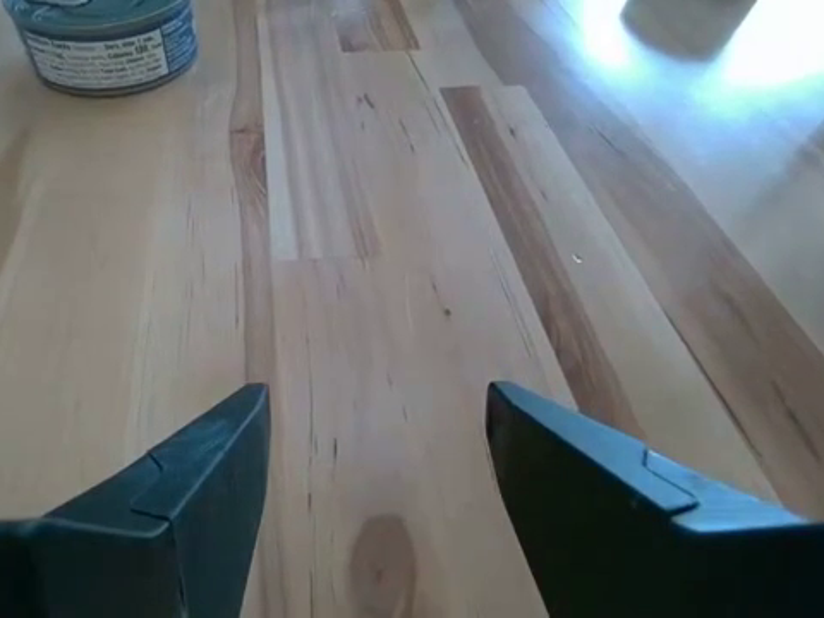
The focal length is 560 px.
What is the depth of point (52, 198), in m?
0.217
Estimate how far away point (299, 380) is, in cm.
16.9
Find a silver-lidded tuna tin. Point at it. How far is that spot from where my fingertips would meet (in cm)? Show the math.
Where the fingertips would meet: at (389, 406), depth ≈ 10.9 cm
Silver-lidded tuna tin: at (110, 48), depth ≈ 24.9 cm
Forward = object depth − fingertip depth = 24.9 − 10.9 = 14.0 cm
Right of the fingertips ≈ -11.1 cm
Down from the fingertips ≈ -13.6 cm
Distance = √(forward² + right² + down²) = √(14.0² + (-11.1)² + (-13.6)²) = 22.5 cm
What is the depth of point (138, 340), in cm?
17.6
